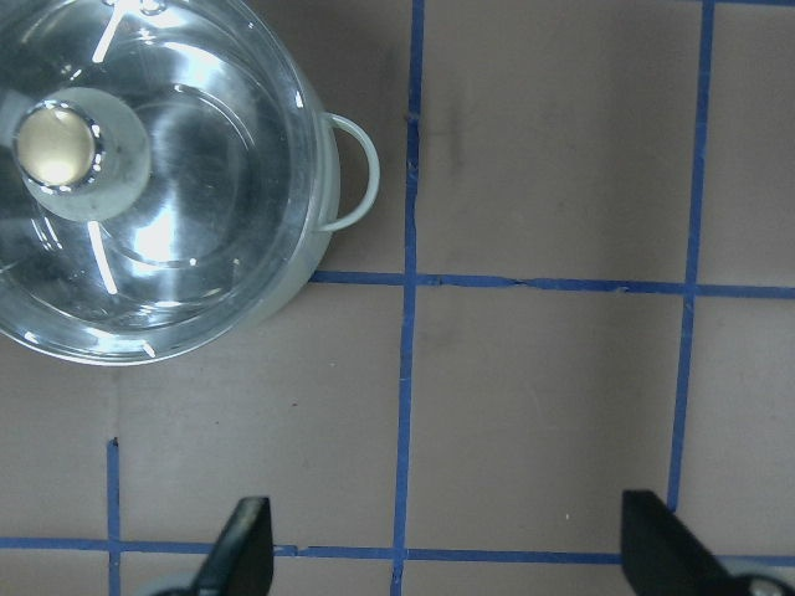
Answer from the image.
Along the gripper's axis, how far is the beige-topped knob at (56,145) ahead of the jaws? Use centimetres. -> 12.8 cm
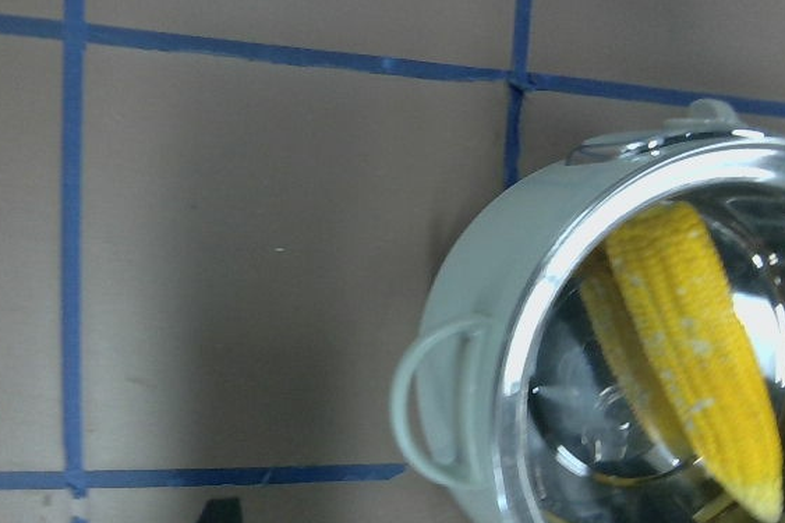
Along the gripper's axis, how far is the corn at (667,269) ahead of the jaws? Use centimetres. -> 16.8 cm
